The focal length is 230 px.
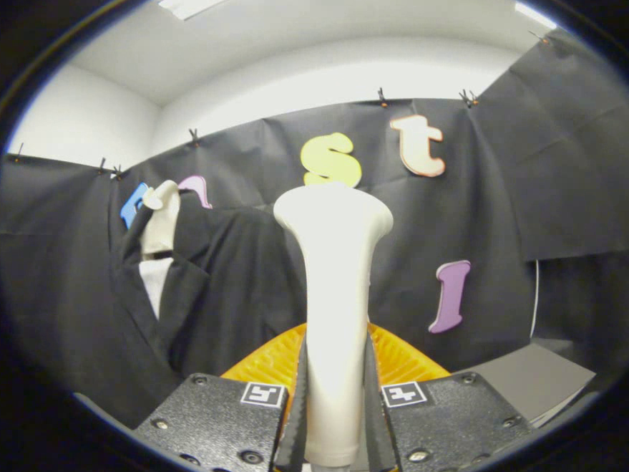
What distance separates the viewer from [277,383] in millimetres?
76

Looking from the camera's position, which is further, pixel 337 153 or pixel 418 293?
pixel 337 153

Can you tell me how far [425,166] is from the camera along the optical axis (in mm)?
702

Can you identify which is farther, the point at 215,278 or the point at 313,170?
the point at 313,170

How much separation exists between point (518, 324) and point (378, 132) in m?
1.024

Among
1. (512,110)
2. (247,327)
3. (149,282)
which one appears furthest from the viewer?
(512,110)

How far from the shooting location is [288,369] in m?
0.088

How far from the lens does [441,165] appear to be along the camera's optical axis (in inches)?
27.41

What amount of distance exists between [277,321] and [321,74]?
4.165 feet

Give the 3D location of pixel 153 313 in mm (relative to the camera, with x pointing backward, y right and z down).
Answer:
(-284, -257, 135)

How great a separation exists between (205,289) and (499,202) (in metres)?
0.927

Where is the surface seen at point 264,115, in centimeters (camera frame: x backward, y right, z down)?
(-86.6, -22.8, -58.7)

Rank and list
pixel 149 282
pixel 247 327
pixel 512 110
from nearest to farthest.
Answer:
pixel 247 327
pixel 149 282
pixel 512 110

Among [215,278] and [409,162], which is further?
[409,162]

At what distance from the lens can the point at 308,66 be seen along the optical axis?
3.298ft

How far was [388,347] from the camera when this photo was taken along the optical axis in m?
0.103

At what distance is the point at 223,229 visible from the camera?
0.309 metres

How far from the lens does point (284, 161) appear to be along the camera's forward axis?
797mm

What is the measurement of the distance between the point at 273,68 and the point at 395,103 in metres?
1.008

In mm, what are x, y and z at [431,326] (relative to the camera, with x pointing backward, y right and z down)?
(-685, 398, 362)

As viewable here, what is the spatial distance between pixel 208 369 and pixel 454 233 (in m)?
0.796

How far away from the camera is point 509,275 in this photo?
62.9 cm

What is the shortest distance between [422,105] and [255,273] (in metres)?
0.943
